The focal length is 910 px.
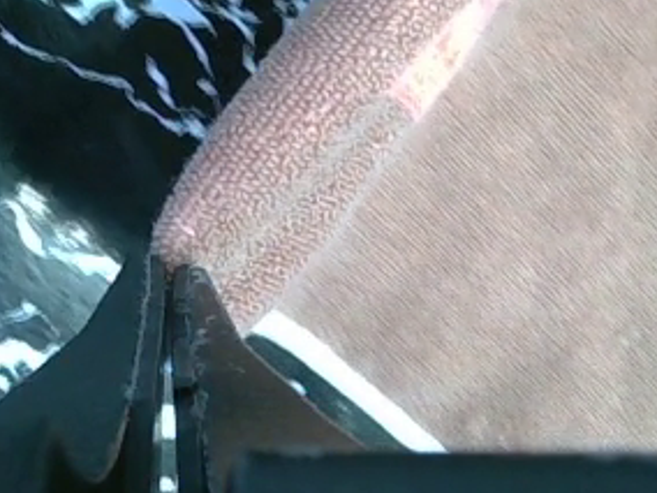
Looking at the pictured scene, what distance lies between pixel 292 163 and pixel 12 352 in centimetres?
12.2

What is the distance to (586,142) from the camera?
0.235 m

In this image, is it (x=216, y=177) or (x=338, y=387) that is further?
(x=338, y=387)

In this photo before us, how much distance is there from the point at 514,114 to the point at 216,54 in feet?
0.245

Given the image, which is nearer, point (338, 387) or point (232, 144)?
point (232, 144)

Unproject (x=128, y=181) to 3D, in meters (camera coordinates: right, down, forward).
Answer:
(-0.050, -0.016, 0.220)

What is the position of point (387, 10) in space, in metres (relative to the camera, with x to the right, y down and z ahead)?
(0.009, -0.036, 0.138)

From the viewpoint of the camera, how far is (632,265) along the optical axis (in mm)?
251

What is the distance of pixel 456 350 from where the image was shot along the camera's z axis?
250 millimetres

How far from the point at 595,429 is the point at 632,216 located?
0.062 metres

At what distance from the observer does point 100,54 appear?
207 millimetres

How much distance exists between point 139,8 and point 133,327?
0.390 feet

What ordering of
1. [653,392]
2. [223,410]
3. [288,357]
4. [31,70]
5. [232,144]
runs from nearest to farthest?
[223,410], [232,144], [31,70], [288,357], [653,392]

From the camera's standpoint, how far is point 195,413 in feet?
0.285

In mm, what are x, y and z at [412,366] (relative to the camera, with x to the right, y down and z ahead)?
(21, 31, 249)

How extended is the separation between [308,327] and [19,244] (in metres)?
0.077

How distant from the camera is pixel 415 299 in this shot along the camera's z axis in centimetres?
24.1

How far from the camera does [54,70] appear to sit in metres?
0.205

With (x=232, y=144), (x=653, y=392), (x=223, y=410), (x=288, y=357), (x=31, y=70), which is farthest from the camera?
(x=653, y=392)

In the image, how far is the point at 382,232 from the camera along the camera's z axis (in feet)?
0.759

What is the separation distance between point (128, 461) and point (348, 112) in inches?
3.12

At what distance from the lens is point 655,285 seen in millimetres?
255

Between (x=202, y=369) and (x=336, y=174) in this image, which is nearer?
(x=202, y=369)
